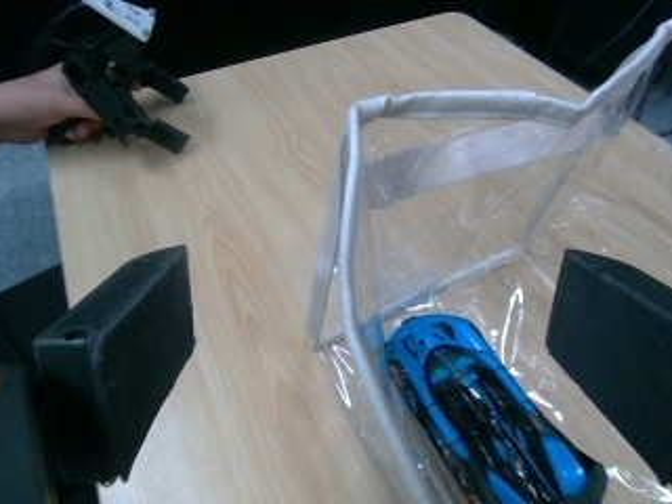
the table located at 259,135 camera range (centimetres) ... 49.8
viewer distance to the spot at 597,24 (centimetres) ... 135.2
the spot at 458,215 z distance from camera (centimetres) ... 42.2
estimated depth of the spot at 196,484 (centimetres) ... 27.7
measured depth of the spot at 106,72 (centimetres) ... 42.3
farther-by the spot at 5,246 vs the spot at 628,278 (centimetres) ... 107.7
